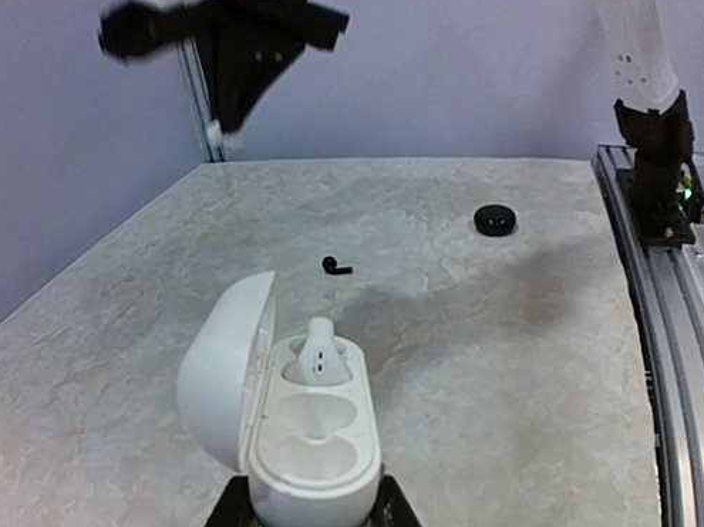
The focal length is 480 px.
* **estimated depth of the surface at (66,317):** 50.2 cm
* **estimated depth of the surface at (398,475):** 29.7 cm
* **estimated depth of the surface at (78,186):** 64.3 cm
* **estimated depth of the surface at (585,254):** 47.5 cm
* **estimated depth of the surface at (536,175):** 65.3 cm
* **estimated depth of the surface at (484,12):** 65.7 cm
